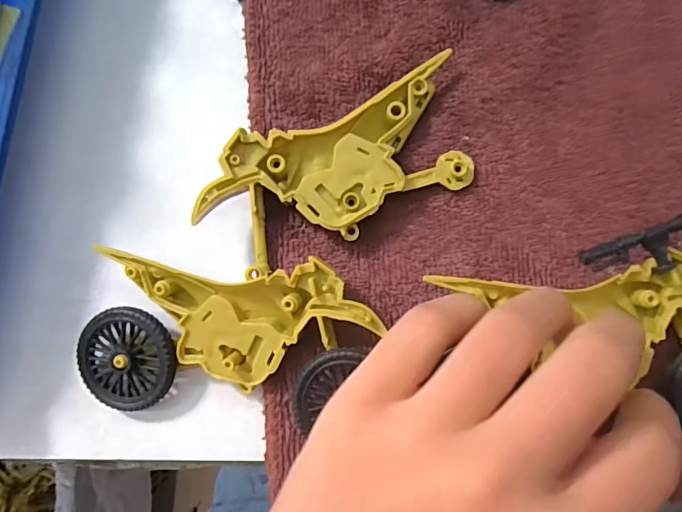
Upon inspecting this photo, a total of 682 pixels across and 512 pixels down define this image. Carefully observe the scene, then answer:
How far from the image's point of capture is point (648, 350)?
0.510 ft

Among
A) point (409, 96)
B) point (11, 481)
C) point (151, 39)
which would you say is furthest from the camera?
point (11, 481)

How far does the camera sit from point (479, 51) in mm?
179

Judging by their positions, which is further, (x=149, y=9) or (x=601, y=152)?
(x=149, y=9)

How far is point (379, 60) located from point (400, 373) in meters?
0.120

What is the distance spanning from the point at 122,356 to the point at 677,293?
0.197 m

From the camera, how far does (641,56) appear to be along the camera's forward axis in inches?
6.86

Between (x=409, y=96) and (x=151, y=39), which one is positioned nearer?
(x=409, y=96)

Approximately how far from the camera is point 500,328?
4.64 inches

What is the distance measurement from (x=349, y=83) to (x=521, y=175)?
2.92 inches

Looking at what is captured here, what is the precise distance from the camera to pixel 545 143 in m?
0.175

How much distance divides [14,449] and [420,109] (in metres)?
0.202

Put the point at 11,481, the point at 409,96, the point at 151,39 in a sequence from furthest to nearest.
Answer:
the point at 11,481, the point at 151,39, the point at 409,96

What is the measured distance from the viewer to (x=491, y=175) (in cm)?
17.6

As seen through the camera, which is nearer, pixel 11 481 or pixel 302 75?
pixel 302 75

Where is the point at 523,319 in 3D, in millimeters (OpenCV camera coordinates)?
(47, 16, 117)

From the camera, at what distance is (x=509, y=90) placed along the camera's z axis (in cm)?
17.5

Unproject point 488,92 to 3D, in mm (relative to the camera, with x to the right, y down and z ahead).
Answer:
(56, -62, 175)

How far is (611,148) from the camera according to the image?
0.566 feet

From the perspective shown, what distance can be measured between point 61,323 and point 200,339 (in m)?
0.061

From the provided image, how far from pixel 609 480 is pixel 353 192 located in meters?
0.114

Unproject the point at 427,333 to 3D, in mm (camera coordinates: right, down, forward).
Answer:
(24, 21, 125)

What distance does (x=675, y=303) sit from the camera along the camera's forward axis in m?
0.155
